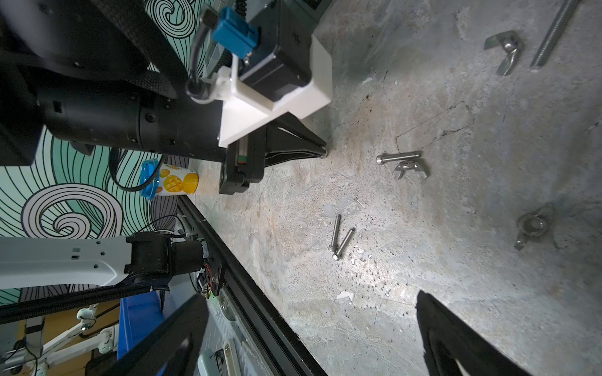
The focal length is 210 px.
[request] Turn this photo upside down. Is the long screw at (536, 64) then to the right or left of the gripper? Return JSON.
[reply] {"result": "left"}
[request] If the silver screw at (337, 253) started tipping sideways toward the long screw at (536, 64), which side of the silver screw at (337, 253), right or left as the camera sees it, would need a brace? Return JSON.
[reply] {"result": "right"}
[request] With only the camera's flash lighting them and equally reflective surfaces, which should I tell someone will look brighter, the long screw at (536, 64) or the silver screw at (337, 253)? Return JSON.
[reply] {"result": "the long screw"}
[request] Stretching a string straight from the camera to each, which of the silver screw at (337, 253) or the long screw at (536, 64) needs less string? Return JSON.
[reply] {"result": "the long screw"}
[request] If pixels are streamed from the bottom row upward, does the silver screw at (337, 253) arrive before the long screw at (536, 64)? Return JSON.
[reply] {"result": "yes"}
